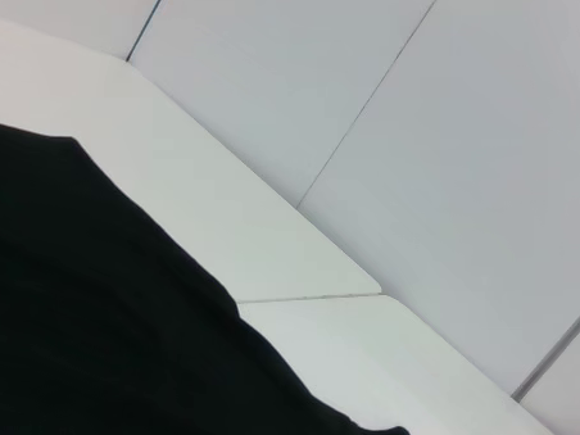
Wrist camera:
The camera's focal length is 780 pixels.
The camera is separated from the surface at (529, 64) by 0.950 m.
Measured from the camera, the surface at (9, 427) is 0.410 m away.
The depth of the surface at (379, 225) is 1.050 m.
The actual distance between the surface at (529, 64) and the surface at (379, 225) is close to 0.271 m.
The direct distance between the surface at (9, 427) and the surface at (12, 268) works out to 0.157 m.
